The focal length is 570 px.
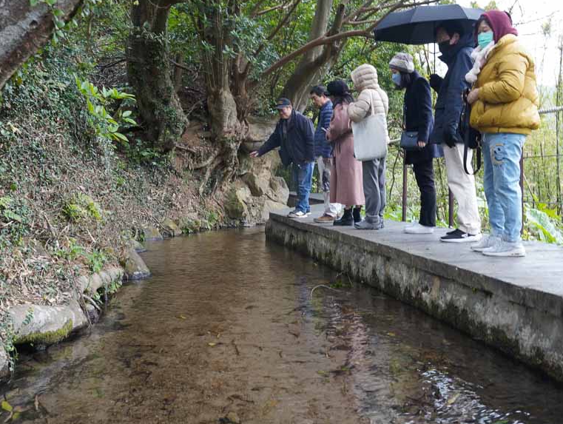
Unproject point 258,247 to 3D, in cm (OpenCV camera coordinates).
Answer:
(-38, 59, 960)

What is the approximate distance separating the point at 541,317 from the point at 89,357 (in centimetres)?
278

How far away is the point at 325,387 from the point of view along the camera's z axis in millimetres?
3158

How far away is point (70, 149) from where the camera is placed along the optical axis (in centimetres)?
611

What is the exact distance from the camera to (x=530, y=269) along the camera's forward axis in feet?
12.4

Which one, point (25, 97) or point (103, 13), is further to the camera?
point (103, 13)

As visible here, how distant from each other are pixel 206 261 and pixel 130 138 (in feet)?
18.7

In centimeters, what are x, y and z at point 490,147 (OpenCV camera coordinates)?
(158, -49, 425)

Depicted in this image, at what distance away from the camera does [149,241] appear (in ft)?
36.5

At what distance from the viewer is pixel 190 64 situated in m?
13.3

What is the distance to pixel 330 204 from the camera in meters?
8.44

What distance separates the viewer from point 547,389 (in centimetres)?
294

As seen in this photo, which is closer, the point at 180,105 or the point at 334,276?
the point at 334,276

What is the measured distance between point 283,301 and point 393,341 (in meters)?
1.53

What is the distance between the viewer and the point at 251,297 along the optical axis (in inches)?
217

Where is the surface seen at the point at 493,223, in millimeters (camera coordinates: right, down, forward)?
(1690, 87, 4502)

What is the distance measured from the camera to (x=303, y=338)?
4.10 metres

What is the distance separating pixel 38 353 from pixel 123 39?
8367 mm

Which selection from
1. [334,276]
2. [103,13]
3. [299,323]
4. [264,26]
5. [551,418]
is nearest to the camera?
[551,418]

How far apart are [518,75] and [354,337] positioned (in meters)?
2.22

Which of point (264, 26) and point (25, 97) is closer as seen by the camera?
point (25, 97)

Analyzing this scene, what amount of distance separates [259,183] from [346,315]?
11155 millimetres

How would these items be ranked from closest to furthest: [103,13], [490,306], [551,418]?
1. [551,418]
2. [490,306]
3. [103,13]
